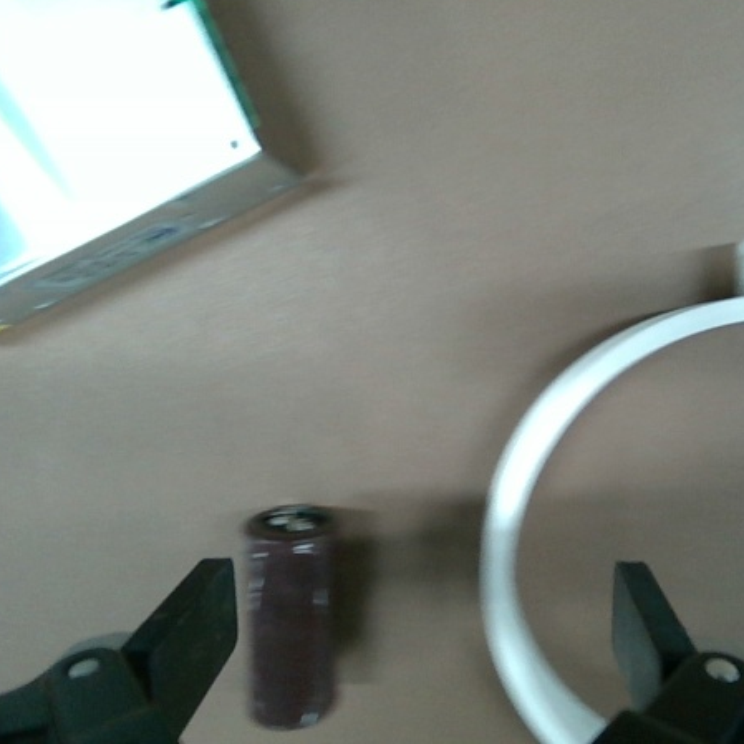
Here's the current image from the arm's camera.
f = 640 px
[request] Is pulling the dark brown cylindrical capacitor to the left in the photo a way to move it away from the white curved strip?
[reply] yes
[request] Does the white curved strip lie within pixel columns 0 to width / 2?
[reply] no
